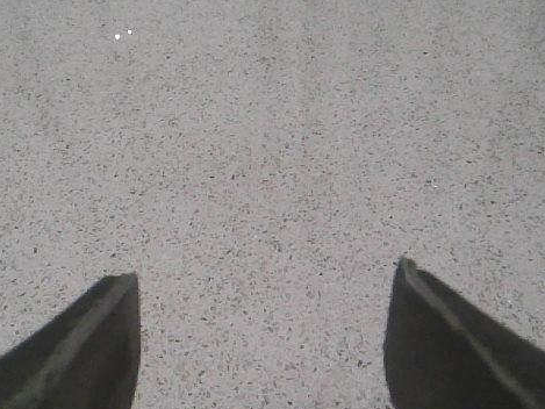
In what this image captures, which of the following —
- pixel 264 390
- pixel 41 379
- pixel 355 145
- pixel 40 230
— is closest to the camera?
pixel 41 379

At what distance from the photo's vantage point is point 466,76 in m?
0.419

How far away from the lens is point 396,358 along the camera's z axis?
0.113 meters

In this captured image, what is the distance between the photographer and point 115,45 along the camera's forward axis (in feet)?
1.559

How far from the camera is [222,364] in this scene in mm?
288

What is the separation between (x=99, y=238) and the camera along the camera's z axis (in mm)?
344

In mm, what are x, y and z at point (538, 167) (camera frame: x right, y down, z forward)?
(164, -23, 358)

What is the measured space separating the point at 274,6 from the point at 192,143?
18.0 centimetres

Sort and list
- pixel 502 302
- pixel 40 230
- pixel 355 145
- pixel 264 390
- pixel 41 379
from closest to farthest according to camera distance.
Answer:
1. pixel 41 379
2. pixel 264 390
3. pixel 502 302
4. pixel 40 230
5. pixel 355 145

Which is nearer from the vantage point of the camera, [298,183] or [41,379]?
[41,379]

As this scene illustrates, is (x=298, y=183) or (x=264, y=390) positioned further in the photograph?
(x=298, y=183)

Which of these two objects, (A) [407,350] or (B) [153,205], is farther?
(B) [153,205]

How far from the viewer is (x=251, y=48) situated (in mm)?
461

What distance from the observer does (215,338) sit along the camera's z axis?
0.974ft

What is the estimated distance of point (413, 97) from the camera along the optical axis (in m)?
0.408

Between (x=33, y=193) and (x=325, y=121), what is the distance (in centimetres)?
20.2

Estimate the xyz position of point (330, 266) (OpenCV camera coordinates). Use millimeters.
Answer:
(32, 35, 321)

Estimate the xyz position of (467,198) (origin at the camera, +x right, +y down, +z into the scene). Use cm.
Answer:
(11.7, -0.4, 34.6)

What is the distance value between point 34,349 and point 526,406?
0.219 ft

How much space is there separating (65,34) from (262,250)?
0.297 meters

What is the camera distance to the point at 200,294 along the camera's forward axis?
315 millimetres

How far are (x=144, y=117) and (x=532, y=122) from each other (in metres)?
0.268

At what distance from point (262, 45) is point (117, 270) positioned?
22.8 cm
